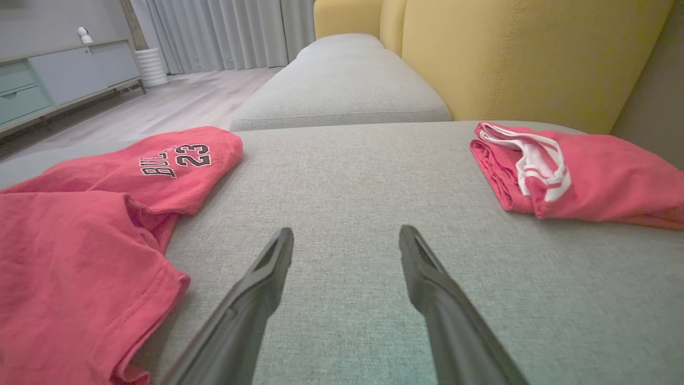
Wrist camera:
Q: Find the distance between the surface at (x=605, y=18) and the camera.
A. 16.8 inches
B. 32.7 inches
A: A
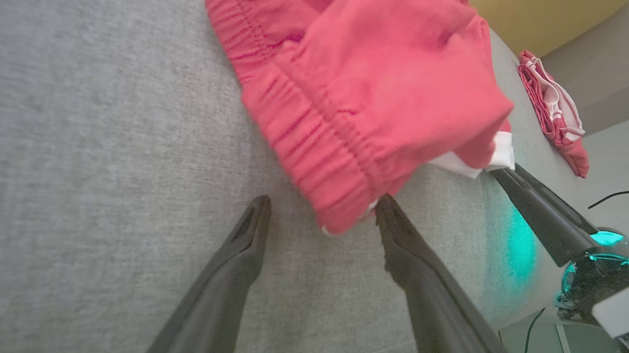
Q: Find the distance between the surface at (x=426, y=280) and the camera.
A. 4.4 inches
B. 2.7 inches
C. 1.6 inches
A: B
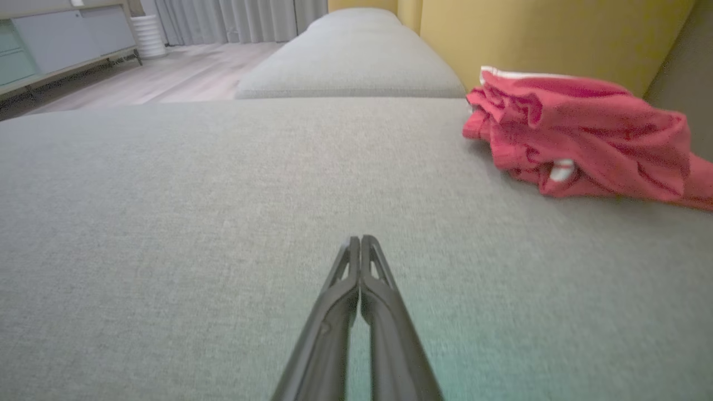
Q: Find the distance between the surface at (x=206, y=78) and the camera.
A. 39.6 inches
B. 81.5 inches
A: B
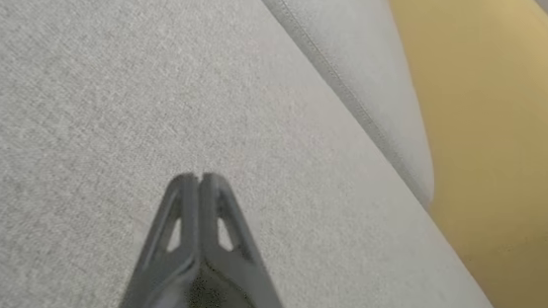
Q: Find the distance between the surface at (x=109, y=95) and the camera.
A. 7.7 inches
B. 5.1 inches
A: A
